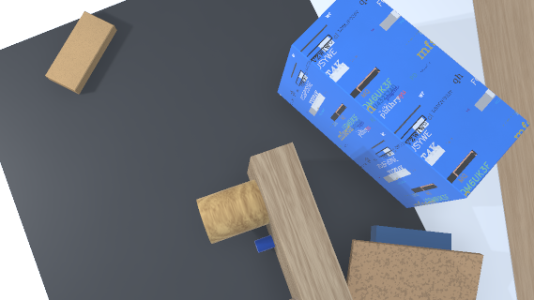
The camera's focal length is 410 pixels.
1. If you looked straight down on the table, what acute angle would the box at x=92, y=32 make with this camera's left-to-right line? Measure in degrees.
64
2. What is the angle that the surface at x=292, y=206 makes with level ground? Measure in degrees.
0
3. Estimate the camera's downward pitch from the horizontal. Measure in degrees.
77
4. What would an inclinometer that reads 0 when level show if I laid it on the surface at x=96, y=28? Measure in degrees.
0
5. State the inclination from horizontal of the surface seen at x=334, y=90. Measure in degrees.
89
